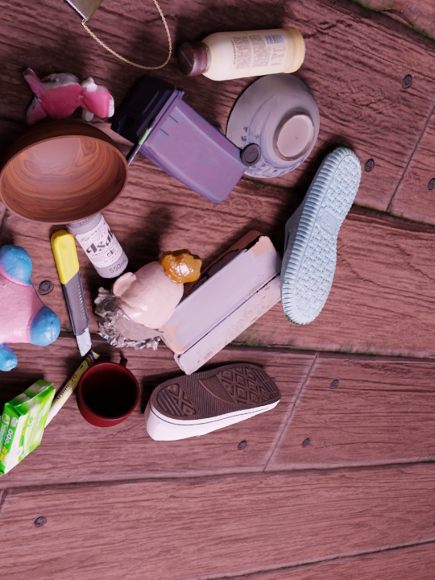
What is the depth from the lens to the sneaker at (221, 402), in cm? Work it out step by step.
Edge pixels: (145, 424), (280, 390)
Real size parallel to the image plane ≈ 22.1 cm
Size in the image = √((280 - 145)² + (424 - 390)²) = 139 px
Focal length ≈ 740 px
Distance = focal length · real size / size in the image = 740 · 22.1 / 139 = 117.7 cm
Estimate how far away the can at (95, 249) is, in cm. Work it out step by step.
Edge pixels: (83, 219), (120, 275)
Real size parallel to the image plane ≈ 8.6 cm
Size in the image = √((120 - 83)² + (275 - 219)²) = 67 px
Distance = focal length · real size / size in the image = 740 · 8.6 / 67 = 95.0 cm
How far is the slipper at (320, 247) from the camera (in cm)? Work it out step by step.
Edge pixels: (339, 146), (292, 322)
Real size parallel to the image plane ≈ 27.4 cm
Size in the image = √((339 - 292)² + (322 - 146)²) = 182 px
Distance = focal length · real size / size in the image = 740 · 27.4 / 182 = 111.4 cm
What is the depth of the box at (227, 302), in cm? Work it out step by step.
Edge pixels: (168, 347), (279, 254)
Real size parallel to the image plane ≈ 21.8 cm
Size in the image = √((279 - 168)² + (347 - 254)²) = 145 px
Distance = focal length · real size / size in the image = 740 · 21.8 / 145 = 111.3 cm
